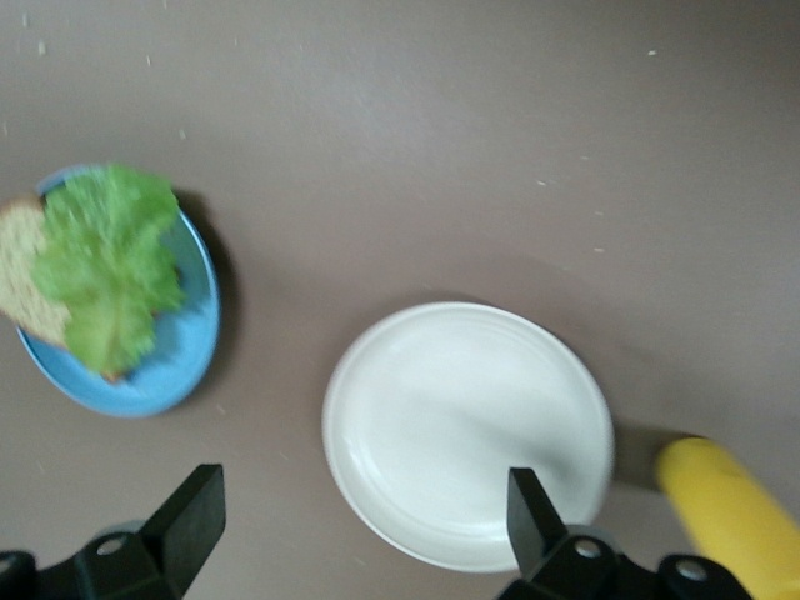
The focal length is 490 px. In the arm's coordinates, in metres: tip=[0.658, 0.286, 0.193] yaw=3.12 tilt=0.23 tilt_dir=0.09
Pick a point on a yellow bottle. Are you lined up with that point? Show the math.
Yellow bottle: at (731, 513)
Spot straight below the gripper: (442, 351)
Gap right in the image ≈ 0.162 m
Gap up in the image ≈ -0.068 m
Image right, in the arm's axes = (cos(yaw), sin(yaw)) = (cos(3.12), sin(3.12)) = (-1.000, 0.022)
Image up, in the arm's axes = (-sin(yaw), cos(yaw)) = (-0.022, -1.000)
Move = gap right × image right + gap up × image up = 0.162 × (-1.000, 0.022) + (-0.068) × (-0.022, -1.000) = (-0.161, 0.072) m
Target = tip + move = (0.658, 0.286) + (-0.161, 0.072) = (0.497, 0.358) m
Distance to move = √((-0.161)² + 0.072²) = 0.176 m
Lined up (within 0.02 m)? 0.176 ≥ 0.02, so no
